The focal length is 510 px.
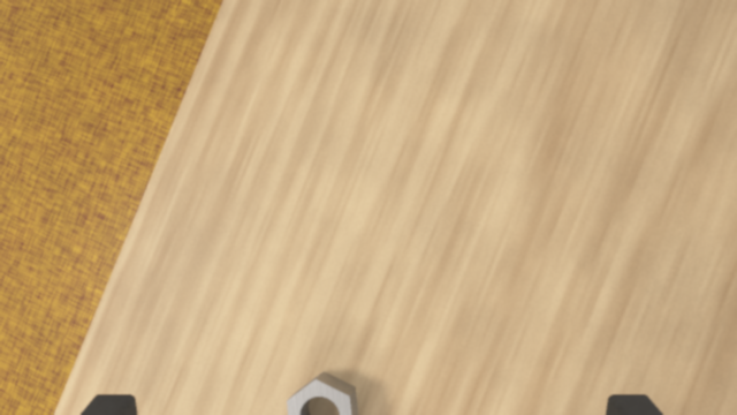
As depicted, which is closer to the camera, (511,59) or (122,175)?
(511,59)

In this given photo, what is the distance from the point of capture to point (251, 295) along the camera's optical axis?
0.727 feet

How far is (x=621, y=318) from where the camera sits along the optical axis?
198mm

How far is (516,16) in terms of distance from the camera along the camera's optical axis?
0.697 feet

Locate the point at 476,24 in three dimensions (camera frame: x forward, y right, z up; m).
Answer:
(0.215, 0.046, 0.077)

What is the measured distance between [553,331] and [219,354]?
5.55 inches

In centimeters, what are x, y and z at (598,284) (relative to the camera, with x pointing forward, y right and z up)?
(20.0, 9.1, -3.0)

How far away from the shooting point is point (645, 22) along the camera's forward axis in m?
0.204

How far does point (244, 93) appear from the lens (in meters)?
0.229

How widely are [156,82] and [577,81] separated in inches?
40.32

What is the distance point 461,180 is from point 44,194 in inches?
44.65

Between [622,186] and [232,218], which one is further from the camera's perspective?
[232,218]

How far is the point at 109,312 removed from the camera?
0.758 ft

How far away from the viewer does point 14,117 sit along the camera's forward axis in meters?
1.105

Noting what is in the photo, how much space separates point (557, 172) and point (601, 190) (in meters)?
0.018

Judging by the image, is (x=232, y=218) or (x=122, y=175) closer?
(x=232, y=218)

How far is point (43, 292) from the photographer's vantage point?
1.064 metres
